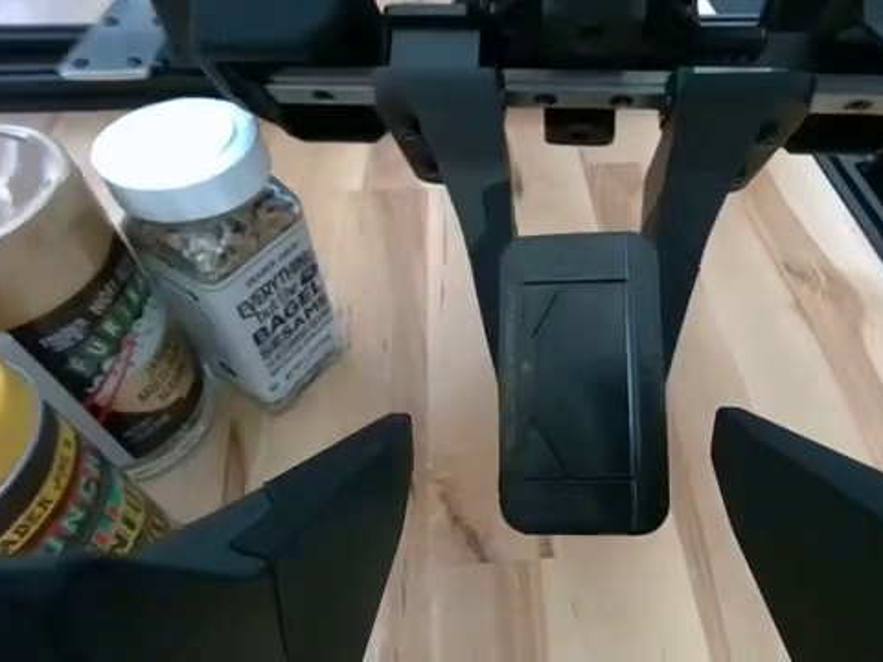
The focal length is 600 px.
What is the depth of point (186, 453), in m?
0.22
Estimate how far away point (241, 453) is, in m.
0.23
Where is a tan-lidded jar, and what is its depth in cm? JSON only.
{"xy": [34, 278], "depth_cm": 14.7}
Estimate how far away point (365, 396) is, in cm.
24.3
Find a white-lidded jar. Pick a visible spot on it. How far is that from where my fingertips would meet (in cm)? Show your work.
Where the fingertips would meet: at (569, 441), depth ~ 11.0 cm
White-lidded jar: at (217, 232), depth ~ 17.1 cm
Forward = object depth - fingertip depth = 17.1 - 11.0 = 6.1 cm
Right of the fingertips ~ -9.6 cm
Down from the fingertips ~ -4.9 cm
Straight-line distance = sqrt(forward**2 + right**2 + down**2) = sqrt(6.1**2 + (-9.6)**2 + (-4.9)**2) = 12.4 cm
